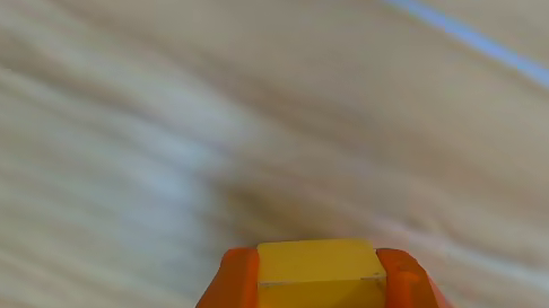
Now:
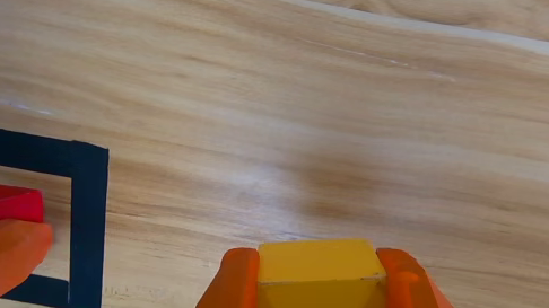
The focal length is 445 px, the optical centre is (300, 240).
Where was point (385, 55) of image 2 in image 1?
hidden
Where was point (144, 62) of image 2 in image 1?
[113, 236]
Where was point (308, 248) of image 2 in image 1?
moved
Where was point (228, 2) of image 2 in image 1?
[249, 187]
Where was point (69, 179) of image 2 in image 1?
out of view
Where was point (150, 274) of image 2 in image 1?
out of view
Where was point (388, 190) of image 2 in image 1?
out of view
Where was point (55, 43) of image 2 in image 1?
out of view
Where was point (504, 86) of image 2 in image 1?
out of view
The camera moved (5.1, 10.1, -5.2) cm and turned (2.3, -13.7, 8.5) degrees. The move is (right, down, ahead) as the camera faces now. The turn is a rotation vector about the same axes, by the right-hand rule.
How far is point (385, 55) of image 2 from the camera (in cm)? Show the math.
Same point in image 1: hidden, so can't triangulate
Depth ≈ 21.1 cm
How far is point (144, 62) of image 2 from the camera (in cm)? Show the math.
Same point in image 1: (113, 236)
Lens distortion: small
Without the rotation = (113, 236) rotated by (-2.3, 13.7, -8.5) degrees = (231, 272)
Parallax in y = 272 - 62 = 210 px
Pixels from centre = 272 - 240 = 32 px
Depth = (focal length · move down - pixels from centre · move ahead) / parallax = (445 · 10.1 - 32 · (-5.2)) / 210 = (4494.5 - (-166.4)) / 210 = 4660.9 / 210 = 22.2 cm
